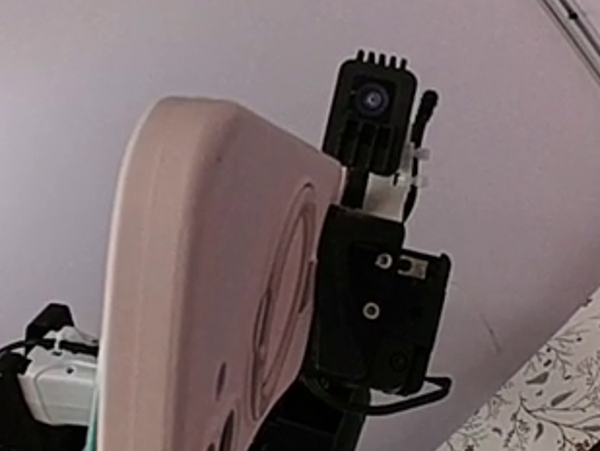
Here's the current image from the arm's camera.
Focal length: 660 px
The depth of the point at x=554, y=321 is 845 millimeters.
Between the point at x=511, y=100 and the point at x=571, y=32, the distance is 131 millimeters.
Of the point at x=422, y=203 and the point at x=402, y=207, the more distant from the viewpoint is the point at x=422, y=203.
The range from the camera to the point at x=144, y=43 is 736 millimeters.
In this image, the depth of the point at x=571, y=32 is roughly 804 millimeters.
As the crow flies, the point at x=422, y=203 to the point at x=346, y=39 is 219 millimeters.
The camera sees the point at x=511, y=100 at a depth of 811 millimeters.
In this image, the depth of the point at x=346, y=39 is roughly 772 millimeters.
